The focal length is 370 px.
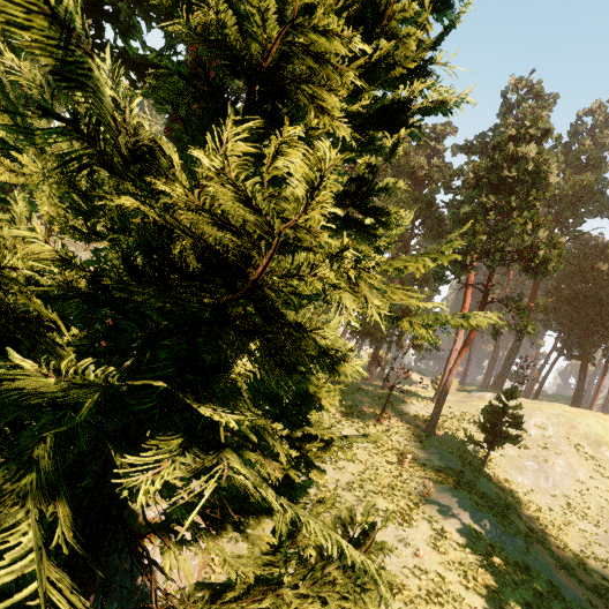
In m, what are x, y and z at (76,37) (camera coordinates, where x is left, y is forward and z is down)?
(0.95, 1.59, -1.10)

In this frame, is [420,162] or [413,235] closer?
[420,162]

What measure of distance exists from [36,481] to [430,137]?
57.9 m

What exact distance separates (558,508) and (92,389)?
32.6 meters

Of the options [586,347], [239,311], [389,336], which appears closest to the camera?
[239,311]

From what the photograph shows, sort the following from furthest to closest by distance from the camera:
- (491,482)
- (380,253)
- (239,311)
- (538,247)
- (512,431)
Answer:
1. (512,431)
2. (538,247)
3. (491,482)
4. (380,253)
5. (239,311)

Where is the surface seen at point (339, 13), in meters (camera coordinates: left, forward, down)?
(-0.42, 4.84, -3.56)

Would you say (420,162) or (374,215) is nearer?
(374,215)

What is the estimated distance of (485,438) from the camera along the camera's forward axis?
77.6ft

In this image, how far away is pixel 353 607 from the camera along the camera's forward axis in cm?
467

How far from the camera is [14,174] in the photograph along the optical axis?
3.07 meters

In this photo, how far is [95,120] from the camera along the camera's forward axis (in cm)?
189

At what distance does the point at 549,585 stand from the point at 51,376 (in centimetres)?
2070

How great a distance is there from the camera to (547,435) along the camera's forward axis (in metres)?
31.1

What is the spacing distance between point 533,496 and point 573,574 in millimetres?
8349

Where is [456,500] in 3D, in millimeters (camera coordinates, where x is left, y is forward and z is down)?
(-7138, 16991, 9280)

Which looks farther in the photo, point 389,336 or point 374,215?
point 389,336

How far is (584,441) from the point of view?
101 feet

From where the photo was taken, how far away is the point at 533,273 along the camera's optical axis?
27086 millimetres

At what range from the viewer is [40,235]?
2.27 metres

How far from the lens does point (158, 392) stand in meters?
2.07

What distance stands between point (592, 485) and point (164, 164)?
36255mm

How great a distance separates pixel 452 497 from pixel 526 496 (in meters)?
12.5
